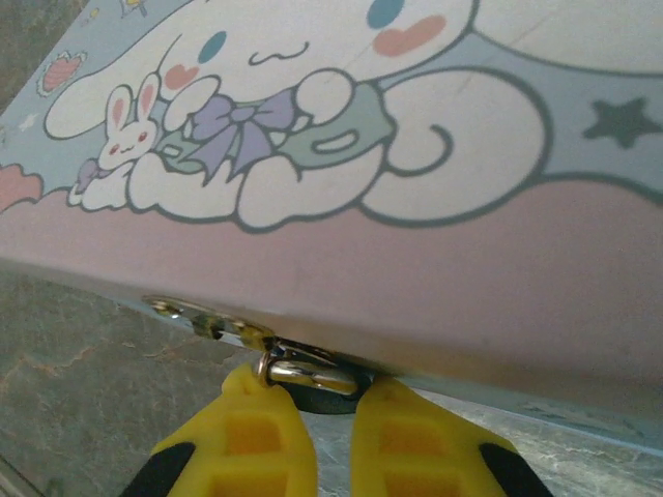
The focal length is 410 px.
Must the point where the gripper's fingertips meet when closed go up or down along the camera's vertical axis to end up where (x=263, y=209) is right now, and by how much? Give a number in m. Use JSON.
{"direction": "up", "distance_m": 0.040}

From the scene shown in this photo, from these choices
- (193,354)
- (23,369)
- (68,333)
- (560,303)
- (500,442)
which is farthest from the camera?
(23,369)

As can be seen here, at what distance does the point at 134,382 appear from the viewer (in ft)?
0.905

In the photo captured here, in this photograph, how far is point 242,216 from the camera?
0.187 ft

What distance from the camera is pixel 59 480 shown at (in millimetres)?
341

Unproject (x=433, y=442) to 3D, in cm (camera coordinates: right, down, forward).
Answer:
(1.6, 3.3, 6.7)

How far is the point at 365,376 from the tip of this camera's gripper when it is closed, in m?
0.015

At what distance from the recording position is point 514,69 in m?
0.047

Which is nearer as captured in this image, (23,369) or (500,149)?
(500,149)

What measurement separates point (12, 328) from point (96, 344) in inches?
5.18

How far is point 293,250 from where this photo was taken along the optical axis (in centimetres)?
5.2

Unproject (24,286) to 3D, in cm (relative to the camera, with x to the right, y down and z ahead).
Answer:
(-26.7, 3.5, 34.3)

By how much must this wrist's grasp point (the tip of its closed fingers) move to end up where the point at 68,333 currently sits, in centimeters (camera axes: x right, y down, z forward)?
(-20.9, 3.4, 22.0)

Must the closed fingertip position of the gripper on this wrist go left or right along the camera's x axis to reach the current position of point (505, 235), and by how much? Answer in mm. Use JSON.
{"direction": "right", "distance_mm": 17}

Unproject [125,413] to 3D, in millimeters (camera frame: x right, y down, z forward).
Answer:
(-149, 119, 284)

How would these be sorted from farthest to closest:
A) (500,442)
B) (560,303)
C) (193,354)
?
1. (193,354)
2. (500,442)
3. (560,303)

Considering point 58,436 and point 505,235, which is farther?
point 58,436

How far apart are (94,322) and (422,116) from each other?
0.315m

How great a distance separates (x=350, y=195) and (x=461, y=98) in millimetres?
18

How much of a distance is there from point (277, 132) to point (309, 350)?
0.129ft

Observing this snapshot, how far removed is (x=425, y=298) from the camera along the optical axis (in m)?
0.044

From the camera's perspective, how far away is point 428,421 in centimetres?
7.0

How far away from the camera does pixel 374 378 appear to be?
86mm

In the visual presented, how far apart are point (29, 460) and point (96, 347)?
0.570 feet

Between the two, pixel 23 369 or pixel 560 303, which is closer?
pixel 560 303

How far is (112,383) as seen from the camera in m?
0.289

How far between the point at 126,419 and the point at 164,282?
11.09 inches
